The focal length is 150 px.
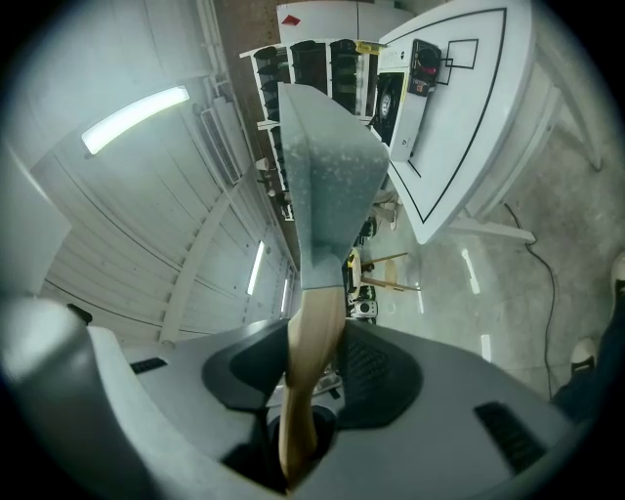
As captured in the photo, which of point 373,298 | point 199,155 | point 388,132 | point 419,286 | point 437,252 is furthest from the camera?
point 373,298

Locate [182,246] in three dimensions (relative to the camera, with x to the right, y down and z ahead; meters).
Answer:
(-1.722, -0.025, 1.567)

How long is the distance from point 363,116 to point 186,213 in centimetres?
263.3

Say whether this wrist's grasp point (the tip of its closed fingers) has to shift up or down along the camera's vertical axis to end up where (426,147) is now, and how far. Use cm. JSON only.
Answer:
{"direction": "up", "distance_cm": 32.3}

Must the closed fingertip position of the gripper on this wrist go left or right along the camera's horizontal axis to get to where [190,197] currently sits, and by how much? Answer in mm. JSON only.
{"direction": "left", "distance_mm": 1681}

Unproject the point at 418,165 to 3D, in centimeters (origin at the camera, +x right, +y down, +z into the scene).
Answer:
(30.6, -24.1, 34.1)

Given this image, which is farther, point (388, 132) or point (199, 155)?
point (199, 155)

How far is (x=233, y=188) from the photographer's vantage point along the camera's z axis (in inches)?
92.54

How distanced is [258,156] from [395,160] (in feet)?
10.105

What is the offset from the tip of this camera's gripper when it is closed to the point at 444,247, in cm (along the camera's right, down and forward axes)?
(118.9, -6.1, 95.5)

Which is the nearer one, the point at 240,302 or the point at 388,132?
the point at 388,132

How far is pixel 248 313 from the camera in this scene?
3342mm

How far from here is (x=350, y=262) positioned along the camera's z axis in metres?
1.738

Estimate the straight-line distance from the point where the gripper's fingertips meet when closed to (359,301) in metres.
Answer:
3.144

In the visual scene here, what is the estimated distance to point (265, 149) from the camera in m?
2.497

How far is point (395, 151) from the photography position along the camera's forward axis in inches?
13.76

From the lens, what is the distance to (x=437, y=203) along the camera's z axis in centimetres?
28.4

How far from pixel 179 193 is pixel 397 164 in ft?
7.475

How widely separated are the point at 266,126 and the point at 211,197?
1.388m

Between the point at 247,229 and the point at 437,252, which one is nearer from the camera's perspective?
the point at 437,252

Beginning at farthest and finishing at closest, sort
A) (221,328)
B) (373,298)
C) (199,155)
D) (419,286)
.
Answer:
(373,298) > (221,328) > (199,155) > (419,286)

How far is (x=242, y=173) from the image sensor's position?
94.92 inches

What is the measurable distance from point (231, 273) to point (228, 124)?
2.676 metres

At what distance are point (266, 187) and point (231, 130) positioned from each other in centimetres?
146.3

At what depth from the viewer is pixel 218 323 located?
2223 mm

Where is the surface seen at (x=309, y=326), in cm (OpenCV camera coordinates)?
(-0.2, 4.5, 7.8)

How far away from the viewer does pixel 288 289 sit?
5.012 m
